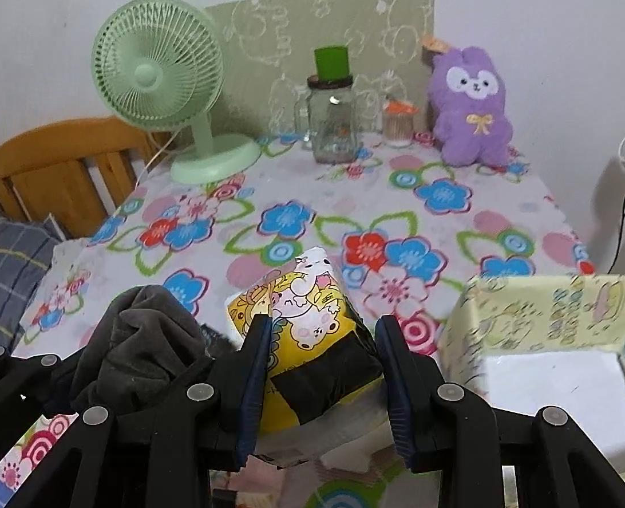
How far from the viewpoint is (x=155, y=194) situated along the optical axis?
0.561 m

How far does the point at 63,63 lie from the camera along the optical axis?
59.8cm

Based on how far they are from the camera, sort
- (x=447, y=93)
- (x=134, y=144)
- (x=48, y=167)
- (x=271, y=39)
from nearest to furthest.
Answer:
(x=447, y=93) → (x=271, y=39) → (x=134, y=144) → (x=48, y=167)

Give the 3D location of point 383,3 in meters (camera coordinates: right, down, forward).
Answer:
(0.119, -0.430, 0.488)

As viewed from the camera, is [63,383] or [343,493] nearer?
[63,383]

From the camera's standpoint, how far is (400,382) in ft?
0.280

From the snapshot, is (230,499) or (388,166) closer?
(230,499)

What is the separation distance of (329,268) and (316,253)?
1.2 cm

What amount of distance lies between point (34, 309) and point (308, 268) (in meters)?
0.636

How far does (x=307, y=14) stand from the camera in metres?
0.520

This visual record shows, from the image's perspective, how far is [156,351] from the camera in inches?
3.99

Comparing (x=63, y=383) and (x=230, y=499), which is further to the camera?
(x=230, y=499)

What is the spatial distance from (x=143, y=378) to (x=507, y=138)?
584 millimetres

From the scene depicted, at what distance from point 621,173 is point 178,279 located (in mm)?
946

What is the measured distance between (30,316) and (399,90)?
0.803 m

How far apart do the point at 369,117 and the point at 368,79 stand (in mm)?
77

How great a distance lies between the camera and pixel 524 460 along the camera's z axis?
0.063 m

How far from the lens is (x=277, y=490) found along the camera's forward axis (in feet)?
0.702

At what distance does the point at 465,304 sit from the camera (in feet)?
0.676

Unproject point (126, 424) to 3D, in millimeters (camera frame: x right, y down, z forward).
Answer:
(-46, 42, 71)

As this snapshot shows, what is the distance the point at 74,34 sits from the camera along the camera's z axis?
0.551 m

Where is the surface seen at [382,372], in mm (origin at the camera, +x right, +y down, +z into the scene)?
(19, 33, 93)

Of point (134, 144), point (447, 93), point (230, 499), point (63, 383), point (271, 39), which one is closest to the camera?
point (63, 383)
